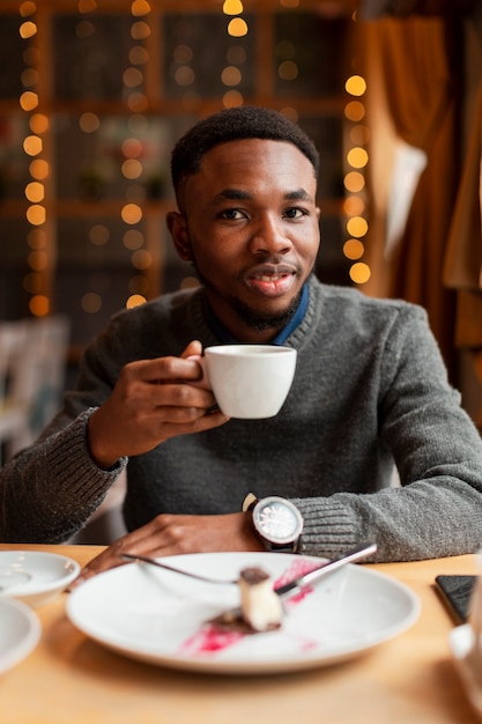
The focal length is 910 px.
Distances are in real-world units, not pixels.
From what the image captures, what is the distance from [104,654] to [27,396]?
363 cm

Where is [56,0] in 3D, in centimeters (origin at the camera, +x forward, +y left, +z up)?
(540, 110, 215)

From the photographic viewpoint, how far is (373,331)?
4.99 ft

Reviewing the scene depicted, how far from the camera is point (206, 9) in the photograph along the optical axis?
5371 mm

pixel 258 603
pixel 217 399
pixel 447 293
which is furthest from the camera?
pixel 447 293

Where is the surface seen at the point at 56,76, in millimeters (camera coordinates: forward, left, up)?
(5500, 1123, 1731)

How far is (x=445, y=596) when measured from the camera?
2.90 ft

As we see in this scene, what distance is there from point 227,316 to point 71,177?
4.34 m

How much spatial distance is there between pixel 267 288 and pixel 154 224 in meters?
4.26

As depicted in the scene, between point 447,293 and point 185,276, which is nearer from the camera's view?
point 447,293

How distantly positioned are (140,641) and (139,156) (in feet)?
16.6

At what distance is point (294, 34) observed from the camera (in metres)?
5.35

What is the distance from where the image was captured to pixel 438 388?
4.61ft

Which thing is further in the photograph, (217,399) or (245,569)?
(217,399)

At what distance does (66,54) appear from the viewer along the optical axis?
5.49 metres

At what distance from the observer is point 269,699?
2.16 ft

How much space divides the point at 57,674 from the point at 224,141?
91cm

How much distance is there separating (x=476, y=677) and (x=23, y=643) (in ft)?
1.07

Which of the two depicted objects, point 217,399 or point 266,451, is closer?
point 217,399

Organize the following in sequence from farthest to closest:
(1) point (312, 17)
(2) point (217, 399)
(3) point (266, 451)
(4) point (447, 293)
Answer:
(1) point (312, 17) → (4) point (447, 293) → (3) point (266, 451) → (2) point (217, 399)

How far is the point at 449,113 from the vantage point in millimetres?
2867

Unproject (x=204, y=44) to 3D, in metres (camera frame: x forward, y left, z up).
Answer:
(5.43, 0.22, 1.90)

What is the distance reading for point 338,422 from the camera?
1494mm
